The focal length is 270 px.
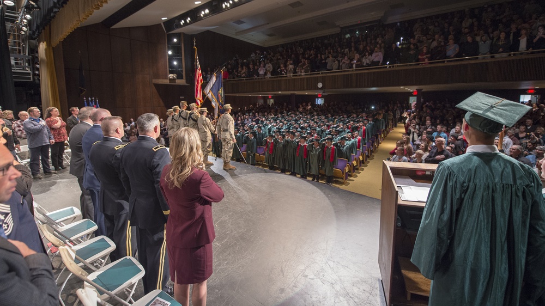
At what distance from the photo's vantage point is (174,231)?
5.81 ft

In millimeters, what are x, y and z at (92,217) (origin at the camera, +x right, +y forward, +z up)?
(-2088, 3148, -751)

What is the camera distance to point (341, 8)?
14.9m

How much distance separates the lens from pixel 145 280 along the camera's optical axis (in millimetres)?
2115

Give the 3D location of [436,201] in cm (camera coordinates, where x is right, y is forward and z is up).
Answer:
(84, 140, -25)

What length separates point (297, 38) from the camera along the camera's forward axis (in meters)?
20.1

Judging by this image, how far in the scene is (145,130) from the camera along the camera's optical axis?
2.11 meters

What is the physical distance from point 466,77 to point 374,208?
811cm

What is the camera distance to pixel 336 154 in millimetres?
6516

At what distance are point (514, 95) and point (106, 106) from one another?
18802mm

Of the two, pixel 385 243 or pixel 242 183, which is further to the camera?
pixel 242 183

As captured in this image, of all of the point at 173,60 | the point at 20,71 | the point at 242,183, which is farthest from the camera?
the point at 173,60

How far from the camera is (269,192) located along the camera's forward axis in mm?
4637

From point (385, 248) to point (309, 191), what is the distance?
8.11ft

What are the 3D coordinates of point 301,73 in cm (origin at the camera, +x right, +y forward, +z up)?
(151, 1407, 415)

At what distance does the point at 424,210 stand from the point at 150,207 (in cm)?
185

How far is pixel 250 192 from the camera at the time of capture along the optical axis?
464 centimetres

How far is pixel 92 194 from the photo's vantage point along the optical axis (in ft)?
9.79

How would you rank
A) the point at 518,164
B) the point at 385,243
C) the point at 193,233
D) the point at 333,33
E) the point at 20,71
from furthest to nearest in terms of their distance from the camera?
the point at 333,33
the point at 20,71
the point at 385,243
the point at 193,233
the point at 518,164

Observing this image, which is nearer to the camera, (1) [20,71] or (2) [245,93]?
(1) [20,71]

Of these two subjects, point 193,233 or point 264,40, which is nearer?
point 193,233

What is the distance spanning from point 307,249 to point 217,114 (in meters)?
6.31

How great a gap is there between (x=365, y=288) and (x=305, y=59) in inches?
559
